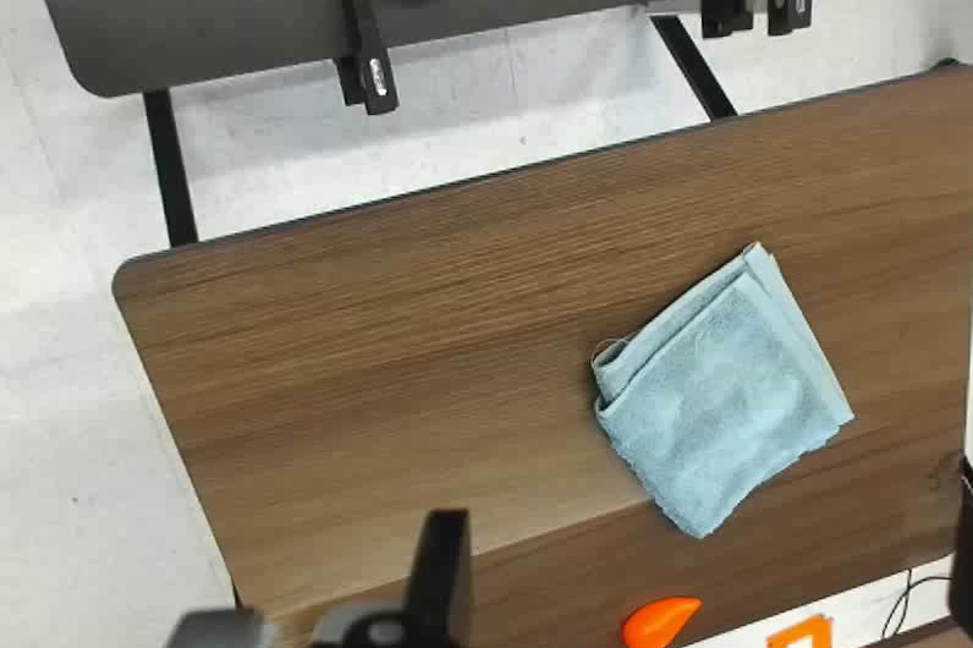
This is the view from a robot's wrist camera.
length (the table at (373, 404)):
0.620 metres
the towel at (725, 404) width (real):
0.176 metres
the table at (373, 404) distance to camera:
0.639 metres
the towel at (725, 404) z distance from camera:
0.704 metres
